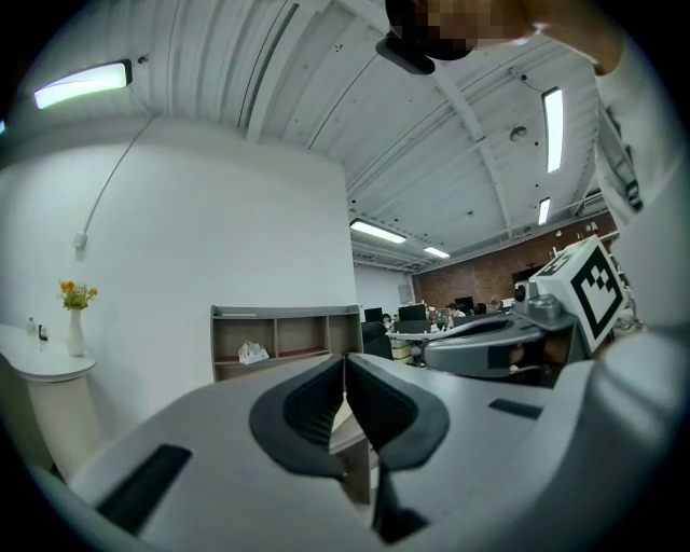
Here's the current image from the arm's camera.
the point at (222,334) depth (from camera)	717 millimeters.
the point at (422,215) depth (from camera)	2768 millimeters.
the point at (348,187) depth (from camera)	2042 millimeters.
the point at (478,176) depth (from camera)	1733 millimeters.
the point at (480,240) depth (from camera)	3704 millimeters.
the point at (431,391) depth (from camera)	53 millimeters.
